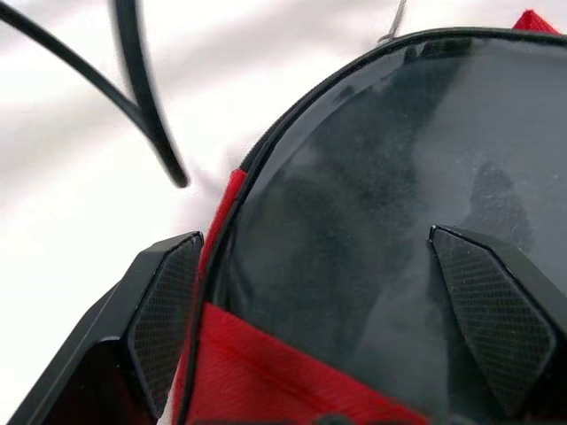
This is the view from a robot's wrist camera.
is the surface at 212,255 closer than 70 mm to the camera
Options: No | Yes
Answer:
No
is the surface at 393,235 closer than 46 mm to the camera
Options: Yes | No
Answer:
No
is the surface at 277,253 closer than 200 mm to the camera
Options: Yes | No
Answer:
Yes
